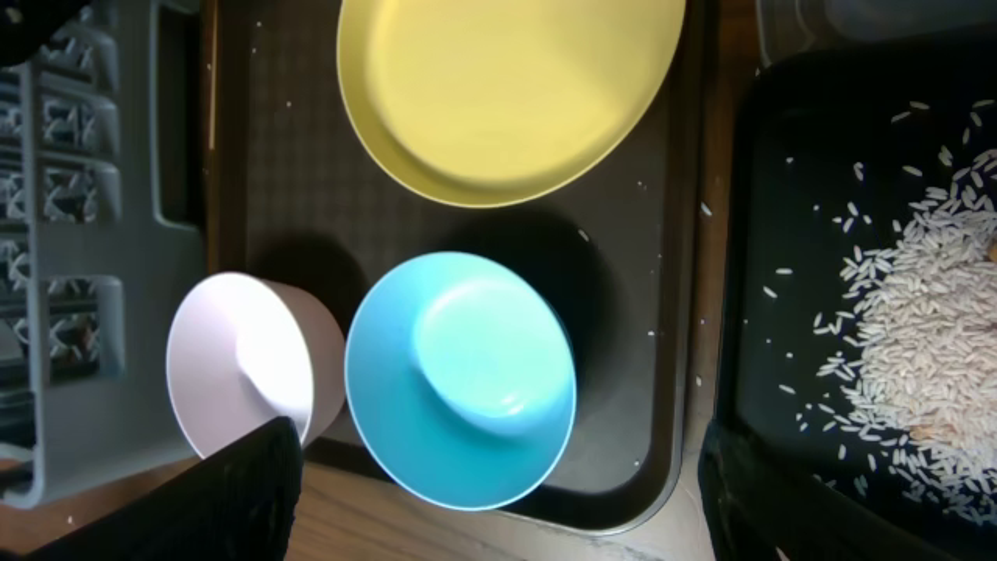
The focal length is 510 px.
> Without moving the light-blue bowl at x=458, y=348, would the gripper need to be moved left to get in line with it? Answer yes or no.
yes
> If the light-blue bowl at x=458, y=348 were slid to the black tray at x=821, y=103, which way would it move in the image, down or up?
up
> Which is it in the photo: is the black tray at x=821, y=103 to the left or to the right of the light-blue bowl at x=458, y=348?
right
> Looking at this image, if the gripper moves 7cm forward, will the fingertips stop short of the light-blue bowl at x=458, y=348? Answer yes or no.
yes
